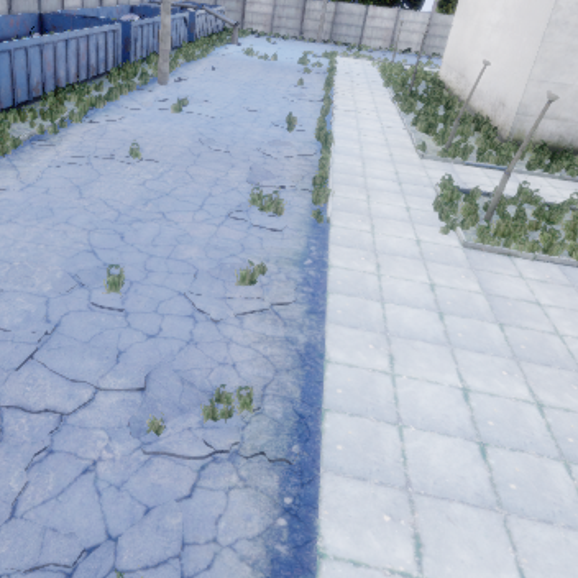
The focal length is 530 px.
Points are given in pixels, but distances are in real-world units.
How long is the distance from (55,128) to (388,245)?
1048cm

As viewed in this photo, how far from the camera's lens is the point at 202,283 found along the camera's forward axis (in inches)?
362

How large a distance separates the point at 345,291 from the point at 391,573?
5.15 metres

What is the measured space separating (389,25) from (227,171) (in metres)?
42.1

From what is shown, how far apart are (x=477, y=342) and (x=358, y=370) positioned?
2.38 metres

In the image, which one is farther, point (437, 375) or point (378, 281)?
point (378, 281)

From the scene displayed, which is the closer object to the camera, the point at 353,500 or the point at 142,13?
the point at 353,500

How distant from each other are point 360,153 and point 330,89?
11310mm

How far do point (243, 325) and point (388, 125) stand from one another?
16233 mm

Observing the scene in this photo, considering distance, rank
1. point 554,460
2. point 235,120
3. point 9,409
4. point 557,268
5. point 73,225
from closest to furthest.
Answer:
point 9,409, point 554,460, point 73,225, point 557,268, point 235,120

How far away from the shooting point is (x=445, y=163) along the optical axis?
1829cm

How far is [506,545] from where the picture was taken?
6040mm

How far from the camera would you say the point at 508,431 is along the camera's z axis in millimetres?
7525

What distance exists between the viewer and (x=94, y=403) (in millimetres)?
6508

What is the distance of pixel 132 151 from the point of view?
46.4 ft

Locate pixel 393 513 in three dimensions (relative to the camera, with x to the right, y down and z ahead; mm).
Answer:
(1056, 2346, 6081)

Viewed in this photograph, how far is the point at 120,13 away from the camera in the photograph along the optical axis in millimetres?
33279

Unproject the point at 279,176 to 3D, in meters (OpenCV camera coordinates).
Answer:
(-0.33, -3.25, 14.71)

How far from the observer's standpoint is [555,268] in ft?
40.1

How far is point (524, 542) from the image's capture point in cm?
612

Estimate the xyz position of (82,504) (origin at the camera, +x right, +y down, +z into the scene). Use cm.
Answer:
(-213, 217, 537)

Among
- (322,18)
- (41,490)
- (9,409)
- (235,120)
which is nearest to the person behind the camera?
(41,490)

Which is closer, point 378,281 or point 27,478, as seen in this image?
point 27,478
